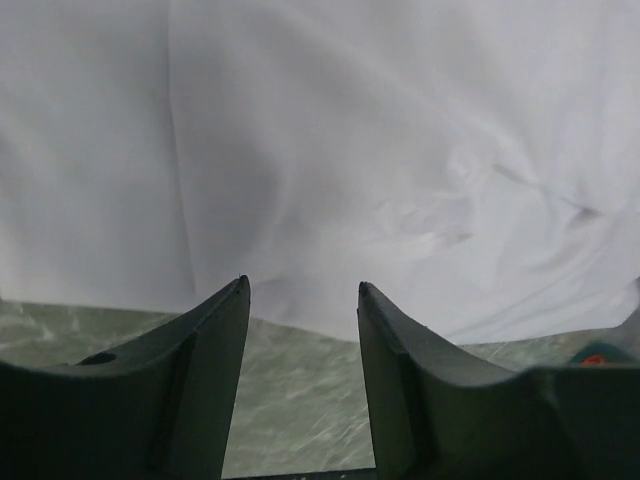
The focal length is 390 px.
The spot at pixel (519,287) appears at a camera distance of 33.9 centimetres.
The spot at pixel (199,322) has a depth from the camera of 9.9 centimetres.
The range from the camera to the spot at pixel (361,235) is 22.7 centimetres.
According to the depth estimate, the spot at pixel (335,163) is 19.5 centimetres from the camera.
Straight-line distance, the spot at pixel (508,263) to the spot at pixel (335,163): 19.3 centimetres.
